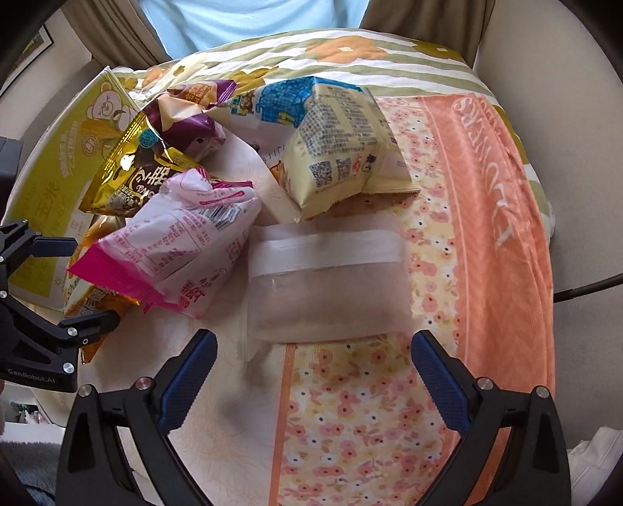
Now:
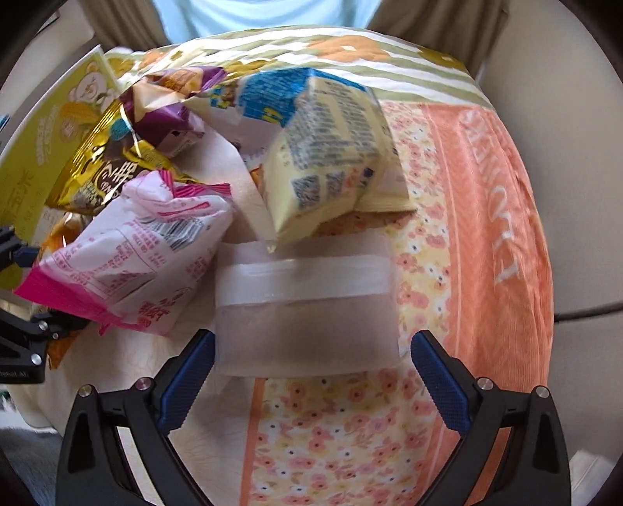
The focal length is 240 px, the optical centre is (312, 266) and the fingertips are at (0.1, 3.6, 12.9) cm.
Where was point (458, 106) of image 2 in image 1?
[452, 95]
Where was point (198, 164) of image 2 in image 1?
[222, 166]
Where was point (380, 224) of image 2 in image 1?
[388, 205]
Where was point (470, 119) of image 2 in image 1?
[463, 106]
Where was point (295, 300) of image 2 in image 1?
[318, 268]
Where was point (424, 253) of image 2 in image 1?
[429, 228]
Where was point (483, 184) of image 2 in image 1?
[479, 163]
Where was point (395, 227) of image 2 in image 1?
[401, 207]
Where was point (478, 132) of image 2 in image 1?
[472, 117]
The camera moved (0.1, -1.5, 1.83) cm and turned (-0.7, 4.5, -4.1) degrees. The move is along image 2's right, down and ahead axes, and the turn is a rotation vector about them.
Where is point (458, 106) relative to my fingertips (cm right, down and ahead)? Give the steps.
In image 1: (452, 95)
Lens distortion: too large to triangulate
Depth by eye ~ 17.9 cm
Right of the camera ~ 15.9 cm
Down from the camera ~ -17.4 cm
Offset = (right, down, depth) - fingertips = (15.9, -17.4, 17.9) - (0.1, 3.6, 12.9) = (15.8, -21.0, 5.0) cm
If I closed now, would that point be between the fingertips? no
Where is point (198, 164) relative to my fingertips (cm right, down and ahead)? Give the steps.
In image 1: (222, 166)
Lens distortion: too large to triangulate
Depth by eye ~ 16.2 cm
Right of the camera ~ -9.0 cm
Down from the camera ~ -8.1 cm
Offset = (right, down, depth) - fingertips = (-9.0, -8.1, 16.2) - (0.1, 3.6, 12.9) = (-9.1, -11.7, 3.3) cm
If I closed now, would that point be between the fingertips? no
